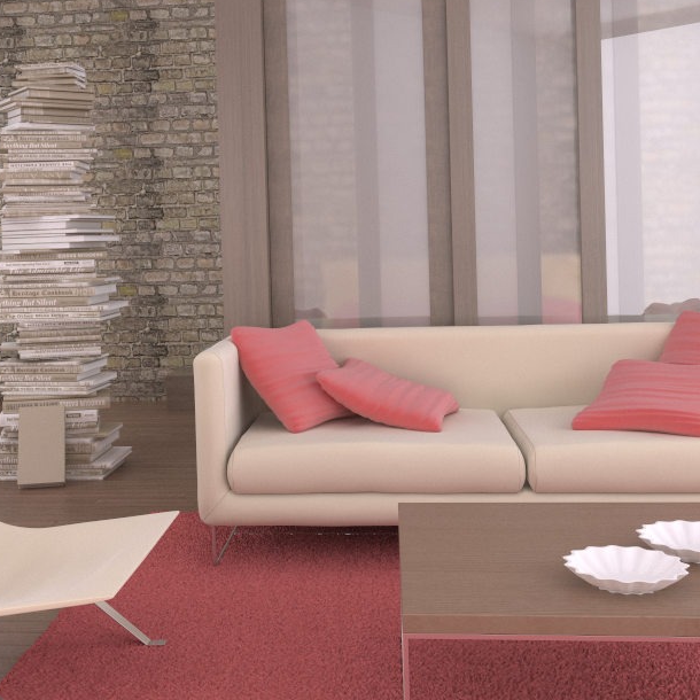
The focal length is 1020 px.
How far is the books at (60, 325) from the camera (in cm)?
522.4
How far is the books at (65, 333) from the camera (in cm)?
522.5
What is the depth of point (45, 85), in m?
5.248
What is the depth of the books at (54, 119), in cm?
527.5
